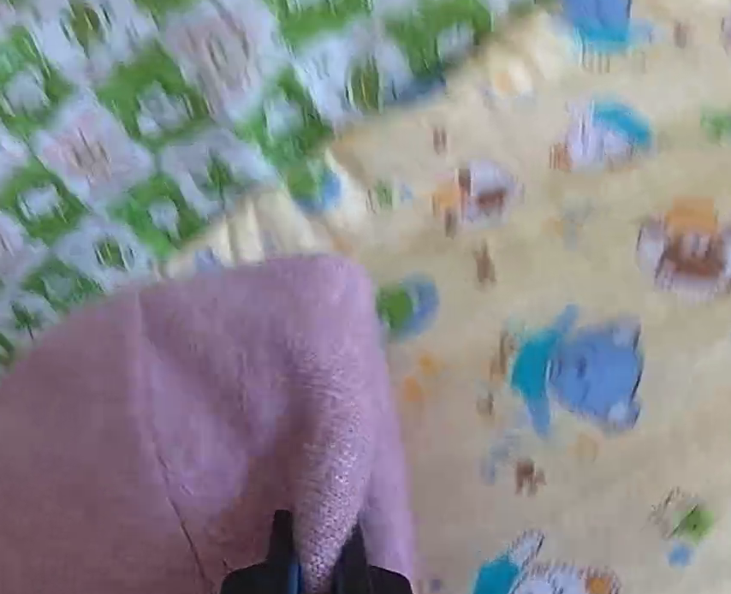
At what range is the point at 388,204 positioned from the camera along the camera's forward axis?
19.1 centimetres

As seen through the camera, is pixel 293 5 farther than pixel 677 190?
Yes

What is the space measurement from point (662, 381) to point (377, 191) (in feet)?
0.401

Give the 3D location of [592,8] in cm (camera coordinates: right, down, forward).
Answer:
(8.2, -10.7, 15.7)

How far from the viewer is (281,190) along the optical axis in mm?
220

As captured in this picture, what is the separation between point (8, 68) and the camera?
0.546 feet

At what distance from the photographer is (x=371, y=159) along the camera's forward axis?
200mm

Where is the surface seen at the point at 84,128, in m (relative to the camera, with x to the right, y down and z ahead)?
(-0.116, -0.077, 0.195)

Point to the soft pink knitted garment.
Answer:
[181,426]

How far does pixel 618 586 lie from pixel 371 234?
0.456ft

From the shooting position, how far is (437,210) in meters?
0.178

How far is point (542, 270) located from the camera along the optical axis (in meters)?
0.142

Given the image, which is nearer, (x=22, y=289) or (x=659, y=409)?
(x=659, y=409)

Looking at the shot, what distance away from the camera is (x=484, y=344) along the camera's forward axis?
0.139 m

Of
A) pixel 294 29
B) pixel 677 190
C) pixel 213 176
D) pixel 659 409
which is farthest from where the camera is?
pixel 213 176

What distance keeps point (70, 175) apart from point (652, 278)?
22.9cm

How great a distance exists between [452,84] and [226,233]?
117mm

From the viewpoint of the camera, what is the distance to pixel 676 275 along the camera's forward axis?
119mm
